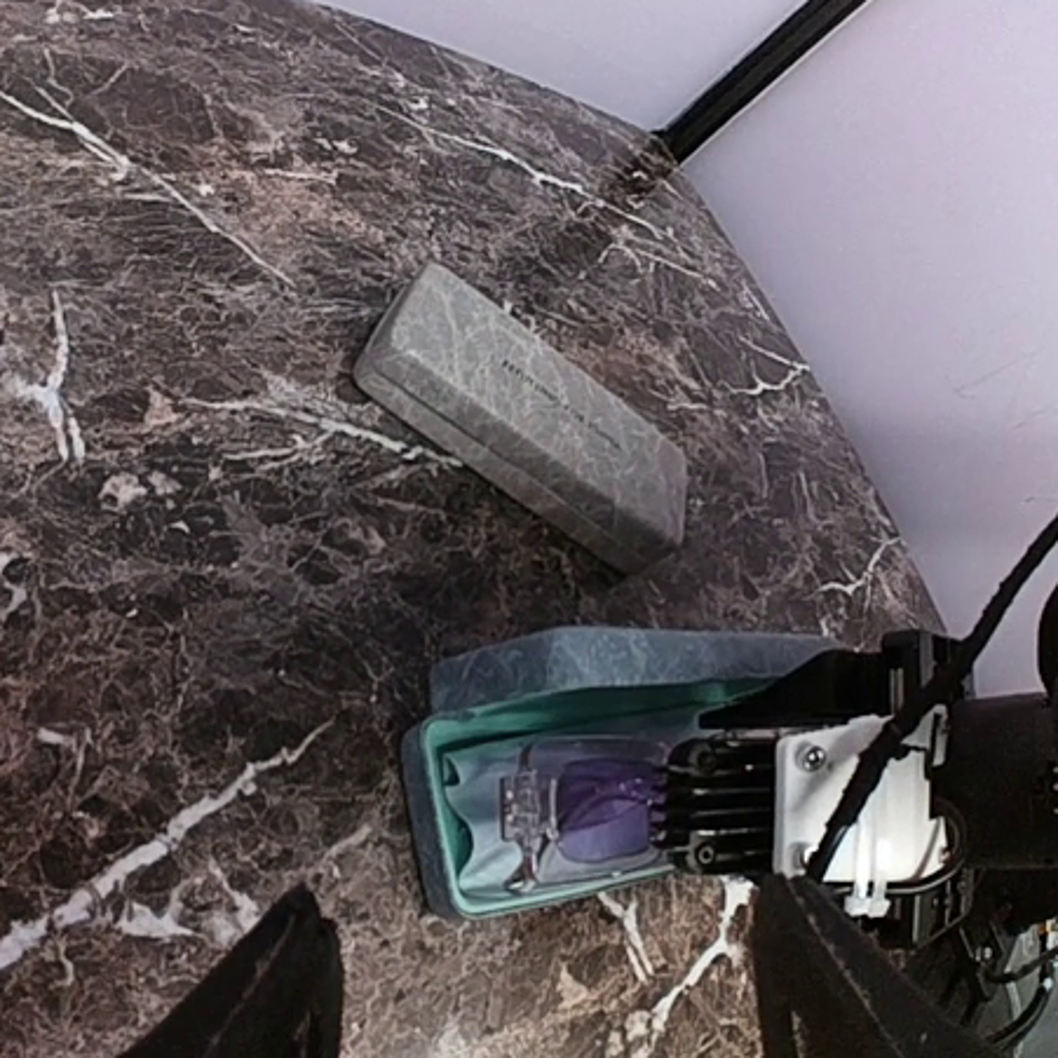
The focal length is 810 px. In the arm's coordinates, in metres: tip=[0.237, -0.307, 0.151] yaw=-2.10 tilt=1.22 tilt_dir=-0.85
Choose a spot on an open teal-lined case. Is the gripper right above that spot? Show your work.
Open teal-lined case: pixel (470, 859)
Where the gripper would land: (210, 965)
Error right in the picture ≈ 0.076 m
Error up in the picture ≈ 0.043 m
Picture right, in the arm's axes = (cos(yaw), sin(yaw)) = (cos(-2.10), sin(-2.10)) = (-0.505, -0.863)
Picture up, in the arm's axes = (-sin(yaw), cos(yaw)) = (0.863, -0.505)
Move = error right × picture right + error up × picture up = 0.076 × (-0.505, -0.863) + 0.043 × (0.863, -0.505) = (-0.001, -0.087) m
Goal = tip + move = (0.237, -0.307) + (-0.001, -0.087) = (0.236, -0.394) m
Length of the move = √((-0.001)² + (-0.087)²) = 0.087 m
Lined up (within 0.02 m)? 0.087 ≥ 0.02, so no
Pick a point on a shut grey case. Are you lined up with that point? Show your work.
Shut grey case: pixel (524, 414)
Where the gripper would land: (210, 965)
Error right in the picture ≈ 0.076 m
Error up in the picture ≈ 0.215 m
Picture right, in the arm's axes = (cos(yaw), sin(yaw)) = (cos(-2.10), sin(-2.10)) = (-0.505, -0.863)
Picture up, in the arm's axes = (-sin(yaw), cos(yaw)) = (0.863, -0.505)
Move = error right × picture right + error up × picture up = 0.076 × (-0.505, -0.863) + 0.215 × (0.863, -0.505) = (0.147, -0.174) m
Goal = tip + move = (0.237, -0.307) + (0.147, -0.174) = (0.384, -0.481) m
Length of the move = √(0.147² + (-0.174)²) = 0.228 m
Lined up (within 0.02 m)? 0.228 ≥ 0.02, so no
